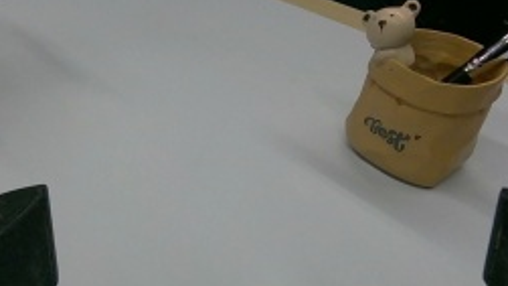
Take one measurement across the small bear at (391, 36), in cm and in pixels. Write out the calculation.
Actual size ≈ 2.8 cm
Opposite edges: (391, 7), (391, 57)
Apparent size = 57 − 7 = 50 px
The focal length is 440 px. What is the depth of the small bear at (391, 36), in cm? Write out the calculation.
Distance = focal length × actual size ÷ apparent size = 440 × 2.8 ÷ 50 = 24.6 cm
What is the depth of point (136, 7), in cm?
53.3
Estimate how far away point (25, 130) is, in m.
0.333
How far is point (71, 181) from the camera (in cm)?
29.0
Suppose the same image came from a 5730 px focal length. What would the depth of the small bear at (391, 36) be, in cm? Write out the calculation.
Distance = focal length × actual size ÷ apparent size = 5730 × 2.8 ÷ 50 = 320.9 cm
